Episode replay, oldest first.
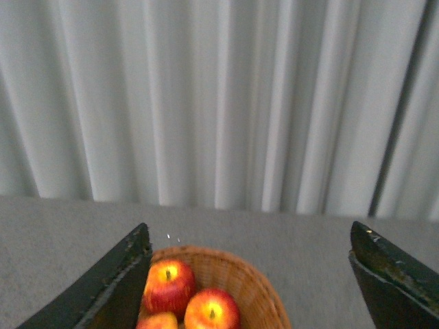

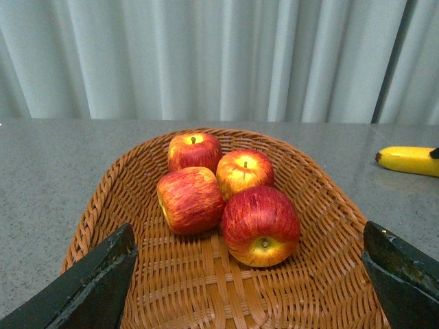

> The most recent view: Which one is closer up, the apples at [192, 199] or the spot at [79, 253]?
spot at [79, 253]
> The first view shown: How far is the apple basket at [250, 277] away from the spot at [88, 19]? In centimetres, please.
52.3
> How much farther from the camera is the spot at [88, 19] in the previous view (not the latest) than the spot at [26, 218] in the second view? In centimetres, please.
17.0
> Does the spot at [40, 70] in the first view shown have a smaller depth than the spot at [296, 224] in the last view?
Nope
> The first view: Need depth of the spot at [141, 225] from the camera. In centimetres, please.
9.3
